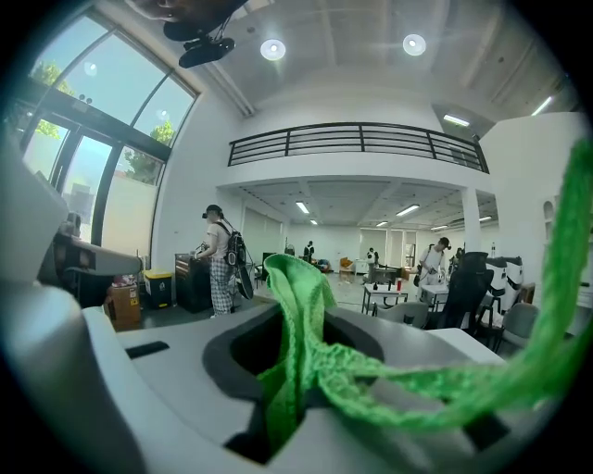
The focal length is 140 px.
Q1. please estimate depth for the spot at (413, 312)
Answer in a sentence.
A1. That's 0.76 m.

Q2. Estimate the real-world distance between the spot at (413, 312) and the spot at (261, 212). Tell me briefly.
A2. Around 4.80 m.

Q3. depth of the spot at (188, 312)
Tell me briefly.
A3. Maybe 1.58 m.

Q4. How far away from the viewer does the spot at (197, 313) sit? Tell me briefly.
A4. About 1.63 m.

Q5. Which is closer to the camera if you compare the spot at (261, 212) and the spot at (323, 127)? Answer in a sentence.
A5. That would be the spot at (323, 127).

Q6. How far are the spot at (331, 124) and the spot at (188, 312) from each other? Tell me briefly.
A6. Just about 4.13 m.

